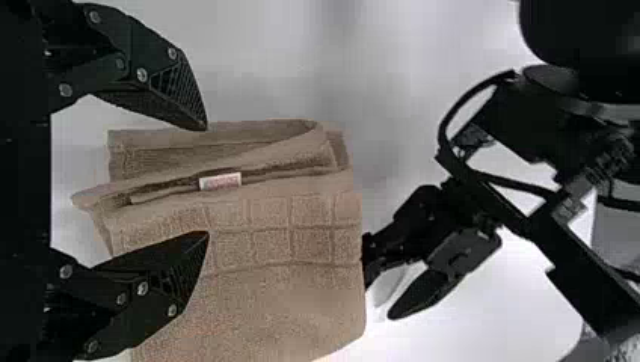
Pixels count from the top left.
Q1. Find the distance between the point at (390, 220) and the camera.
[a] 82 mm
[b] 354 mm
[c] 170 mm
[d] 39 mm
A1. [b] 354 mm

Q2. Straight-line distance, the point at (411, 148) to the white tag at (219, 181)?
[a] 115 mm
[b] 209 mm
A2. [b] 209 mm

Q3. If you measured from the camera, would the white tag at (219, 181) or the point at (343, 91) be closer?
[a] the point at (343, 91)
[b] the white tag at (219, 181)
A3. [b] the white tag at (219, 181)

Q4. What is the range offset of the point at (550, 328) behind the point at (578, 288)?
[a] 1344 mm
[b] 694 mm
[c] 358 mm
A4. [c] 358 mm

